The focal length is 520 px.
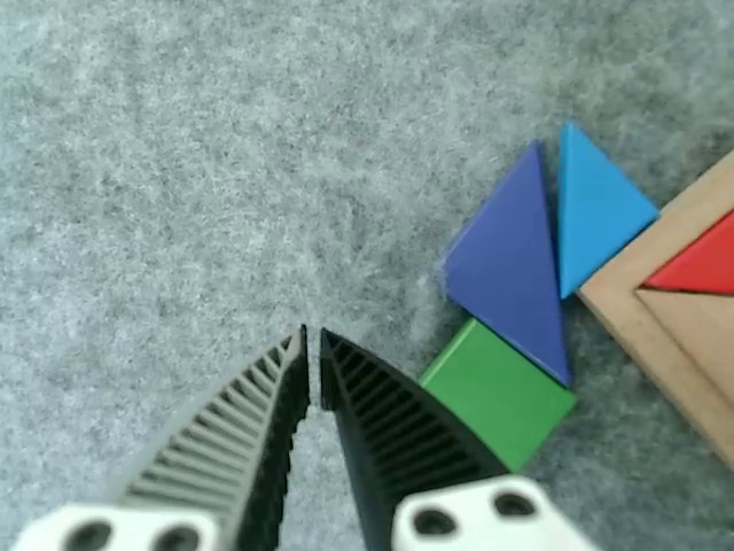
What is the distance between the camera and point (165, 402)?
6.18 inches

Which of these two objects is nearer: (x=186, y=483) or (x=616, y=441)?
(x=186, y=483)

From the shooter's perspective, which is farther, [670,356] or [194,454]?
[670,356]

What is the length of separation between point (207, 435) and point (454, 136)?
10.4 cm

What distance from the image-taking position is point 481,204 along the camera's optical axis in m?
0.15

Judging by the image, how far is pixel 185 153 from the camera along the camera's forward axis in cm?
15.6

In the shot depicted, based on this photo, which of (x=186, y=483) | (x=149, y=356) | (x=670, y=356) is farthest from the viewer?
(x=149, y=356)

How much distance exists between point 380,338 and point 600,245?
0.07m

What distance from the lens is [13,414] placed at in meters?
0.16

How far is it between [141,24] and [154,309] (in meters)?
0.09

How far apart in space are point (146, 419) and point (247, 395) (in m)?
0.07

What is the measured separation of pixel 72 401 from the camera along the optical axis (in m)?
0.16

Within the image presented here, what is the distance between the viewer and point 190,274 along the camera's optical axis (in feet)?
0.51

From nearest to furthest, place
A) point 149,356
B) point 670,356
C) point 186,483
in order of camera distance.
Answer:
point 186,483 → point 670,356 → point 149,356

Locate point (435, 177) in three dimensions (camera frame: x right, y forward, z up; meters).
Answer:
(0.020, 0.149, 0.029)

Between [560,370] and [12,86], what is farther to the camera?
[12,86]

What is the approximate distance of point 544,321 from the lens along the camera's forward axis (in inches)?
5.42

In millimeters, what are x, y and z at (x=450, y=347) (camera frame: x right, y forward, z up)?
(23, 141, -19)

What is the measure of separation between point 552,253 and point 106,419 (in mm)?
140

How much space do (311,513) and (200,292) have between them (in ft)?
0.24

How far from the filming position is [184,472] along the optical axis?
8.4 centimetres

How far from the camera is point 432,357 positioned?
0.15 meters

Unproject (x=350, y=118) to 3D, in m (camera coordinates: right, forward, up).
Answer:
(-0.005, 0.151, 0.046)
